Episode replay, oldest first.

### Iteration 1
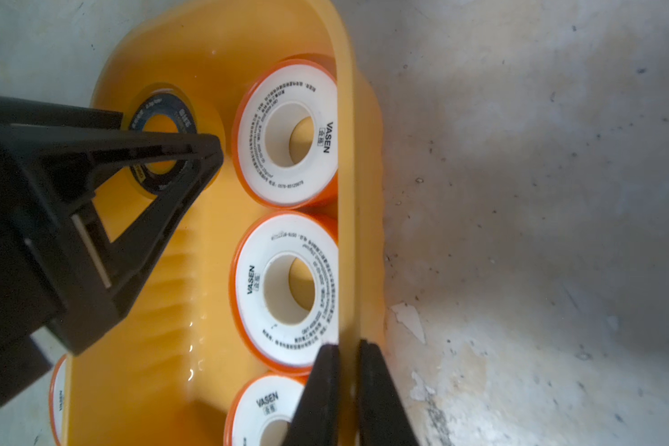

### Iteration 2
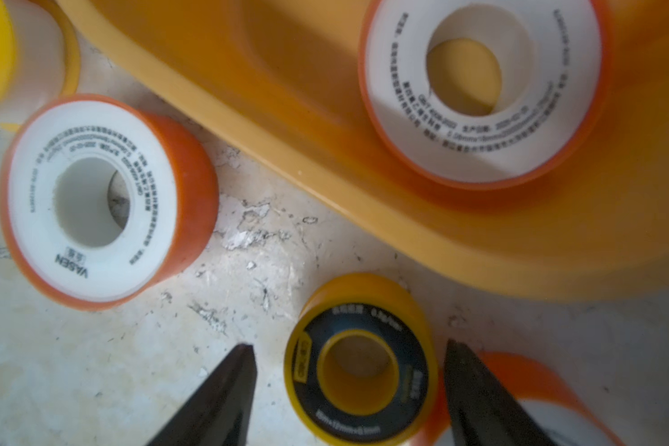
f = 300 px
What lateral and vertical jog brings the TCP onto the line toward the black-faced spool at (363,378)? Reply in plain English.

You'd go 0.3 inches right and 1.0 inches down.

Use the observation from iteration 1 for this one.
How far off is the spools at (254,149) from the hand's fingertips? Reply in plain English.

roughly 3.7 inches

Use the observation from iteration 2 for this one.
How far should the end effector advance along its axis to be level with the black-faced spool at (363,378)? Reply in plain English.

The black-faced spool at (363,378) is 0.5 inches ahead.

